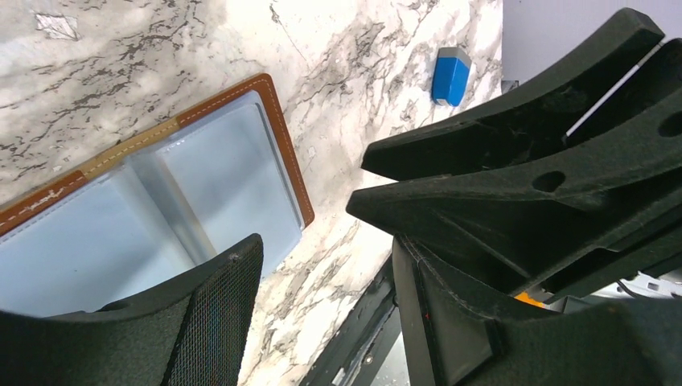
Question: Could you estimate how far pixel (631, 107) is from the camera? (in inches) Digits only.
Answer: 4.9

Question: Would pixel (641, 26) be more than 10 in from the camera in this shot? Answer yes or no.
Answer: no

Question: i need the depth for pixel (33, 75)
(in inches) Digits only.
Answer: 4.6

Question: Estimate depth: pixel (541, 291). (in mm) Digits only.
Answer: 147

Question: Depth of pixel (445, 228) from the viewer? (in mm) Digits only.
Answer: 146

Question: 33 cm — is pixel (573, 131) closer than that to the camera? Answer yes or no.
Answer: yes

